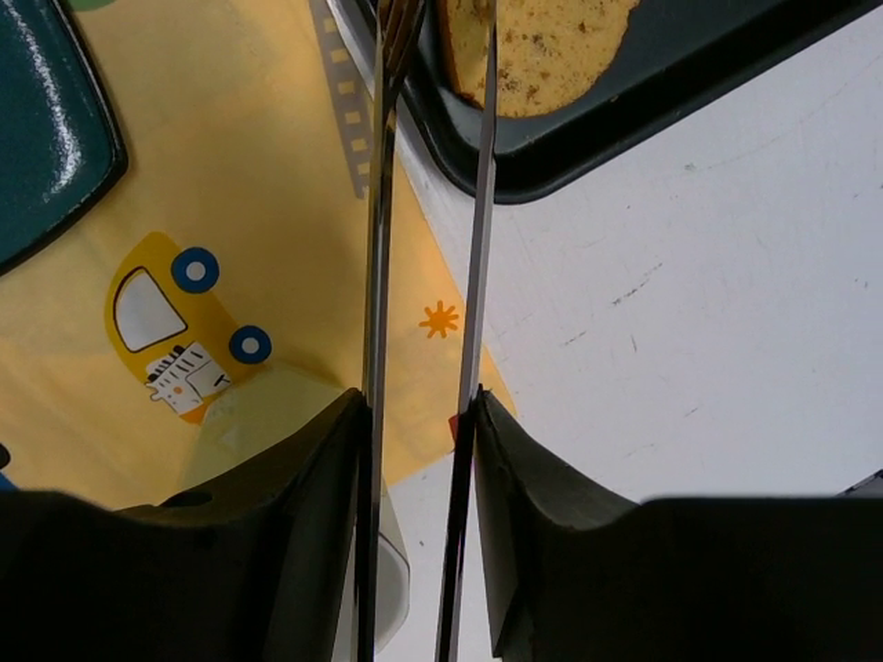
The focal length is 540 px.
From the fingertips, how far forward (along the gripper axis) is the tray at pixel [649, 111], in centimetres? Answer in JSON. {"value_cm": 13.5}
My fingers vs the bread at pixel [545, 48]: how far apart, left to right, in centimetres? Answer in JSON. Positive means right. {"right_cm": 4.3}
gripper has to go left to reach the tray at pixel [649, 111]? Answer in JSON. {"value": false}
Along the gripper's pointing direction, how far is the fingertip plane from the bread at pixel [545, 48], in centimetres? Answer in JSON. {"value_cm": 12.5}
